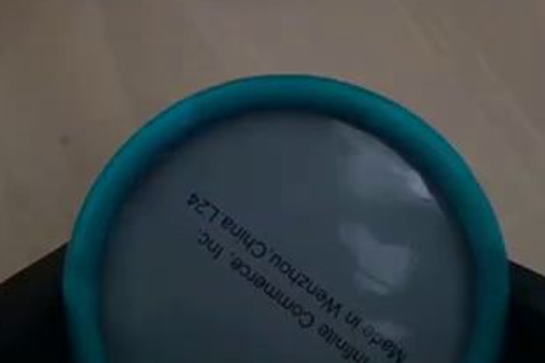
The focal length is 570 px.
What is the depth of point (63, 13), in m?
0.113
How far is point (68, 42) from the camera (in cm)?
11.3
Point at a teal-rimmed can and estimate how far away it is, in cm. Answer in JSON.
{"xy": [287, 276], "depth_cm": 8.1}
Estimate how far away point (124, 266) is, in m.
0.081
